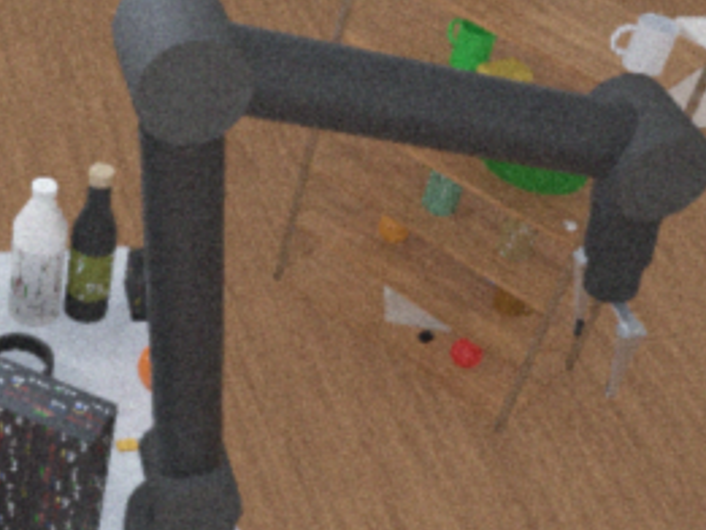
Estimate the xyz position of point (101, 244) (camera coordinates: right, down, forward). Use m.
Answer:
(-0.317, -0.027, 1.605)

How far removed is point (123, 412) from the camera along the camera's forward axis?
157.7 centimetres

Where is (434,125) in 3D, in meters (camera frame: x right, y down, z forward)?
(0.068, -0.119, 1.123)

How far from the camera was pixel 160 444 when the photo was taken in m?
1.318

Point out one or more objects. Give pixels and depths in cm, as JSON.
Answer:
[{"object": "box", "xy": [20, 469], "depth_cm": 118.8}]

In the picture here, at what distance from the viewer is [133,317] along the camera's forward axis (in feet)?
5.592

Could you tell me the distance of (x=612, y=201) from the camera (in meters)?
1.276

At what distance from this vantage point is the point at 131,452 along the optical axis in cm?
152.9

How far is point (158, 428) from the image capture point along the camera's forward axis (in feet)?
4.280

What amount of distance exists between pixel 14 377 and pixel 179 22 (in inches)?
15.47

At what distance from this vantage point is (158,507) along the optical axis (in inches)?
52.64

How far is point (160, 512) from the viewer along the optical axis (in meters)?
1.335
